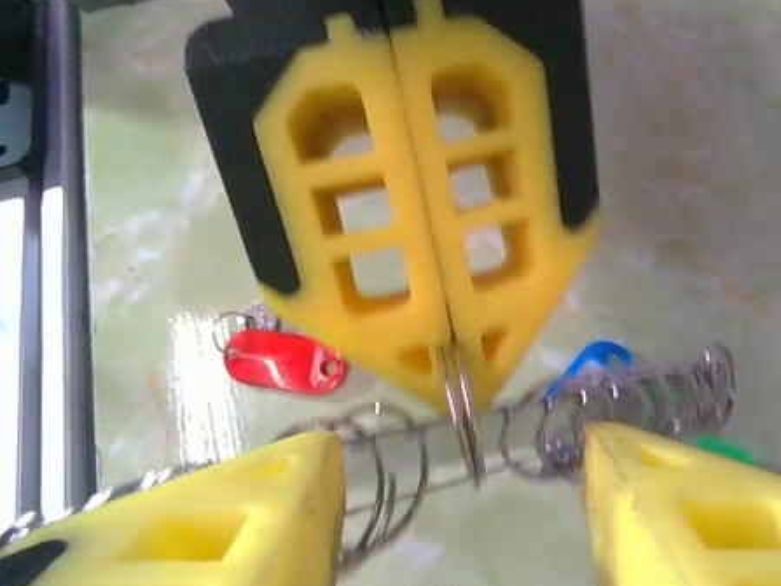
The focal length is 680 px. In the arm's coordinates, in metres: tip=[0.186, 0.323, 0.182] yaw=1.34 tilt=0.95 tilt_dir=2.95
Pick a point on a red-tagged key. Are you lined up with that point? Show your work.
Red-tagged key: at (285, 361)
Going straight down, the gripper lands at: (488, 529)
Error right in the image ~ -0.077 m
Error up in the image ~ 0.060 m
Image right, in the arm's axes = (cos(yaw), sin(yaw)) = (cos(1.34), sin(1.34)) = (0.229, 0.973)
Image up, in the arm's axes = (-sin(yaw), cos(yaw)) = (-0.973, 0.229)
Move = error right * image right + error up * image up = -0.077 * (0.229, 0.973) + 0.060 * (-0.973, 0.229) = (-0.076, -0.061) m
Target = tip + move = (0.186, 0.323) + (-0.076, -0.061) = (0.110, 0.262) m
Length of the move = sqrt((-0.076)**2 + (-0.061)**2) = 0.097 m
Lined up (within 0.02 m)? 0.097 >= 0.02, so no
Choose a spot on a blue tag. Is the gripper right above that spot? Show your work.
Blue tag: at (594, 361)
Going straight down, the gripper lands at: (488, 529)
Error right in the image ~ 0.041 m
Error up in the image ~ 0.056 m
Image right, in the arm's axes = (cos(yaw), sin(yaw)) = (cos(1.34), sin(1.34)) = (0.229, 0.973)
Image up, in the arm's axes = (-sin(yaw), cos(yaw)) = (-0.973, 0.229)
Move = error right * image right + error up * image up = 0.041 * (0.229, 0.973) + 0.056 * (-0.973, 0.229) = (-0.045, 0.053) m
Target = tip + move = (0.186, 0.323) + (-0.045, 0.053) = (0.141, 0.376) m
Length of the move = sqrt((-0.045)**2 + 0.053**2) = 0.070 m
Lined up (within 0.02 m)? 0.070 >= 0.02, so no
